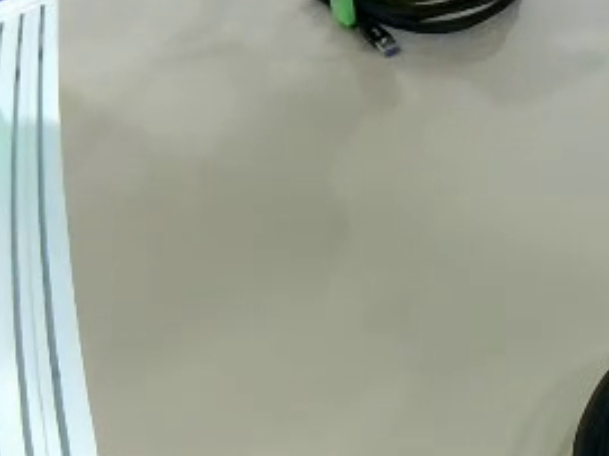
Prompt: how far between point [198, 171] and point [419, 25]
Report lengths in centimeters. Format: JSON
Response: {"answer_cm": 18.2}

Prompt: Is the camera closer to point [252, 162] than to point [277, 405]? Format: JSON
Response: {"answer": false}

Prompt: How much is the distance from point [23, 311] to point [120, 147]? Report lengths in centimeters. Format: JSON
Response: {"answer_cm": 20.7}

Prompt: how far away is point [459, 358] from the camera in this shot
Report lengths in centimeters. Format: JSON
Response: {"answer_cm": 37.7}

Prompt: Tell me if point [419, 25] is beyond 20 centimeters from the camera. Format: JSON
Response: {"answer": true}

